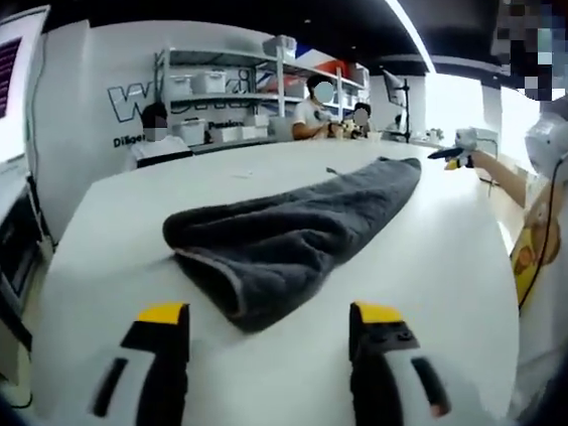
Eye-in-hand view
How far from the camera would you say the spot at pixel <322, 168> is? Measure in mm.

599 millimetres

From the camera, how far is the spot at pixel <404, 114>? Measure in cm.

203.7 centimetres

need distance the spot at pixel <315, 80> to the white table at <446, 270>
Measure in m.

2.410 metres

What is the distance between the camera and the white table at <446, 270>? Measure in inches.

6.7 inches

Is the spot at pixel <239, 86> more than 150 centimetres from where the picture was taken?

yes

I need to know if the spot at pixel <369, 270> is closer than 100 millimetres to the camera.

no

